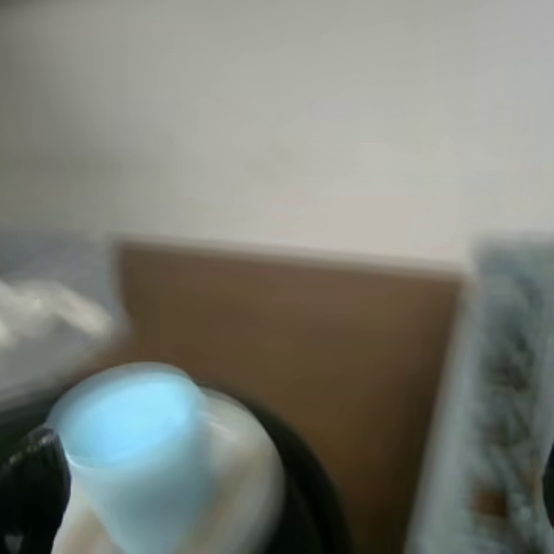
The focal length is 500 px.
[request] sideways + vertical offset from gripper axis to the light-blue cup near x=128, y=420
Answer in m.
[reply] 0.109 metres to the left, then 0.138 metres down.
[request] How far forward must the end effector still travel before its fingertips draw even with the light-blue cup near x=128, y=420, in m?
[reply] 0.170 metres.
